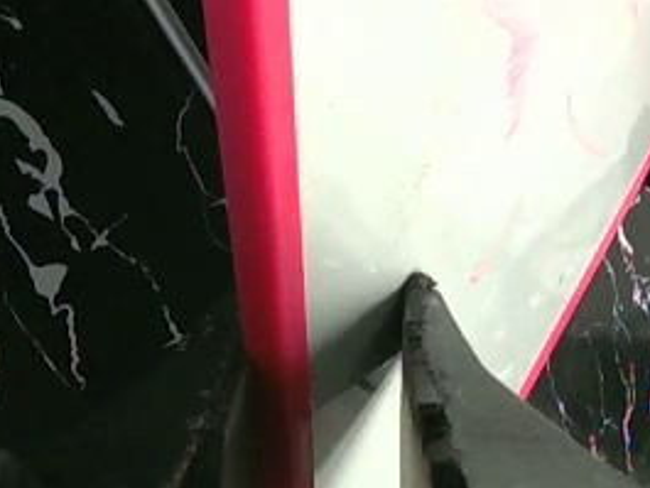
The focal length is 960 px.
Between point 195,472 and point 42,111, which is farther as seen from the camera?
point 42,111

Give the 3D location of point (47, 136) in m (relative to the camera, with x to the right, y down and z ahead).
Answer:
(-0.058, -0.023, 0.199)

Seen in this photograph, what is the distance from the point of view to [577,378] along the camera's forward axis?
1.191 feet

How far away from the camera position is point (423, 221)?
139 mm

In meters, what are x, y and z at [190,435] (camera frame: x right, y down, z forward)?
(-0.012, 0.017, 0.087)

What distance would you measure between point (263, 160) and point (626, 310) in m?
0.330

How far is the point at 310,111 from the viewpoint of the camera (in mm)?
97

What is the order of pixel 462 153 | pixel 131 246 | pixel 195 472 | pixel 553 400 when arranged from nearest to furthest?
1. pixel 195 472
2. pixel 462 153
3. pixel 131 246
4. pixel 553 400

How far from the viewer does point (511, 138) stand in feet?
0.543

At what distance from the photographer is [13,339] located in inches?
7.64

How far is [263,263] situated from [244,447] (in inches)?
0.74

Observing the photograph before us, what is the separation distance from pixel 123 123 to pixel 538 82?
9.4 centimetres

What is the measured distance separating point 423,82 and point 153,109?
111mm

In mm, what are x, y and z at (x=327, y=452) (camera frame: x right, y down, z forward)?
(0, 28, 133)

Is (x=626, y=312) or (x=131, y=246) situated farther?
(x=626, y=312)

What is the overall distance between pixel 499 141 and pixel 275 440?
0.222ft

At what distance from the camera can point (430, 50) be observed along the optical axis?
0.120m

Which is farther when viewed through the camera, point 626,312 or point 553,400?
point 626,312

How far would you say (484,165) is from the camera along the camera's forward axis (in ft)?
0.516

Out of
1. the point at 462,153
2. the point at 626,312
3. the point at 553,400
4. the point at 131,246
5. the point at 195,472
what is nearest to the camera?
the point at 195,472

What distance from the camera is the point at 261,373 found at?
110mm

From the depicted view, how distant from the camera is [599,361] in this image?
0.375 m

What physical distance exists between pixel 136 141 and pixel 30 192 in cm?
2.9
